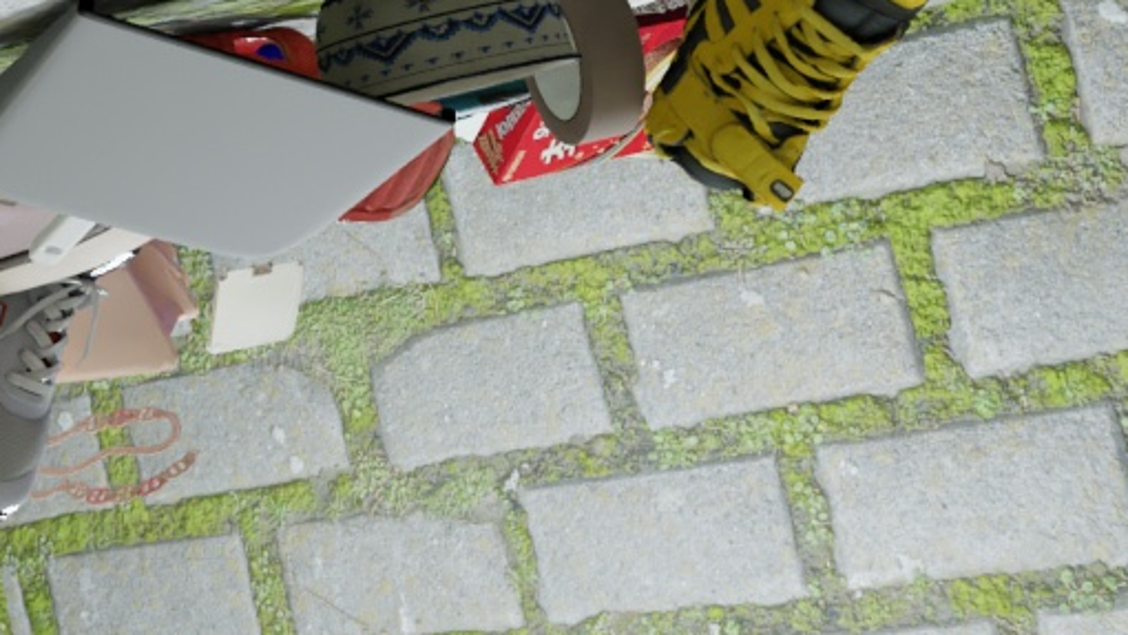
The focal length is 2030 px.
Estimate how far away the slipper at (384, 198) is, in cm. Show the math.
Edges: (189, 38), (423, 198)
Actual size across the view ~ 14.5 cm
Size in pixels = sqrt((423 - 189)**2 + (198 - 38)**2) = 283 px
Distance = focal length * actual size / size in pixels = 2030 * 14.5 / 283 = 104.0 cm
